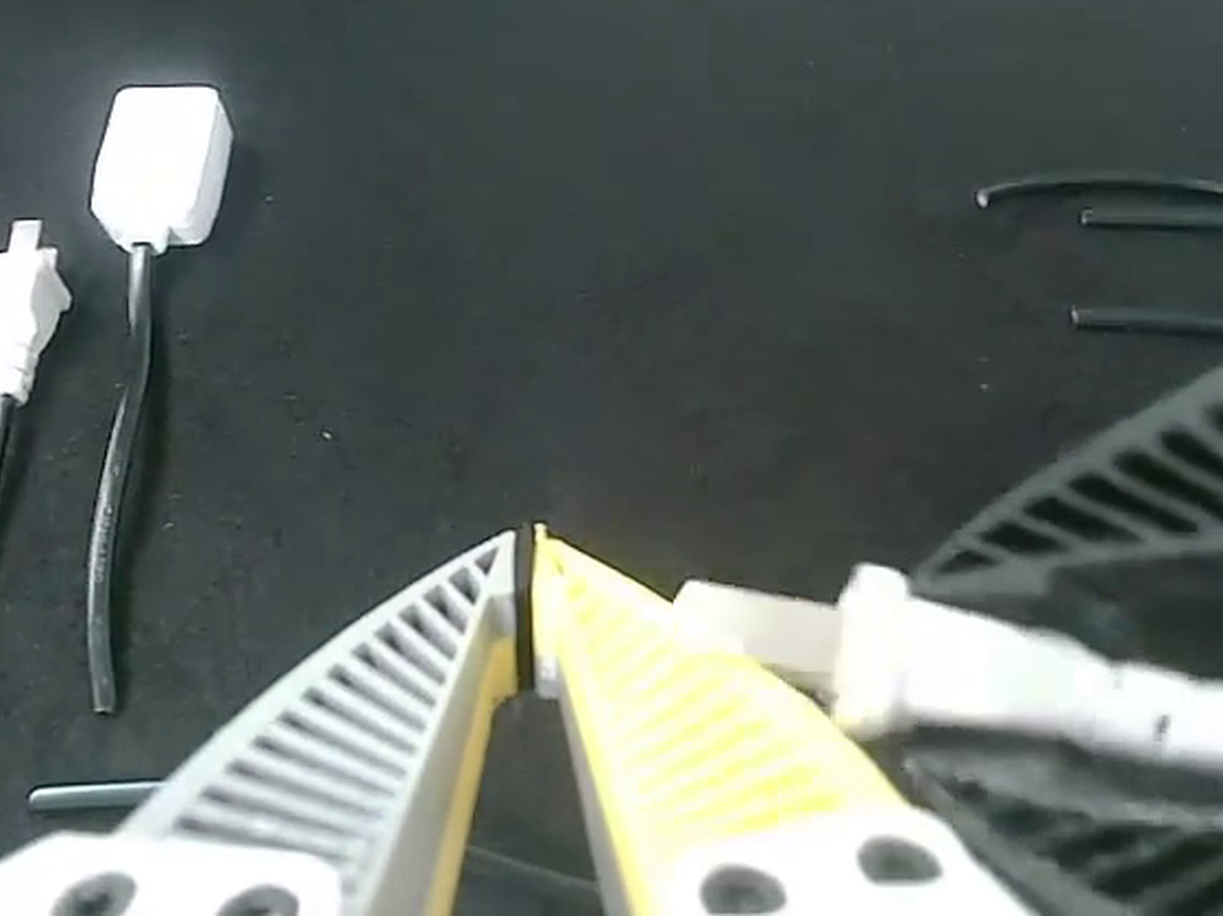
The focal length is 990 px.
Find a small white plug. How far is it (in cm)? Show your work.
Position in the image: (29, 299)
Edges: (24, 220), (32, 386)
Span in the image = sqrt((32 - 24)**2 + (386 - 220)**2) = 166 px
True span ~ 4.8 cm
Depth = focal length * true span / span in the image = 990 * 4.8 / 166 = 28.6 cm
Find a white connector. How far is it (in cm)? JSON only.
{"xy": [916, 659], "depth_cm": 9.7}
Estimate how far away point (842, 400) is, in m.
0.27
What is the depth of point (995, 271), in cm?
29.6
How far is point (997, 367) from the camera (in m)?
0.28
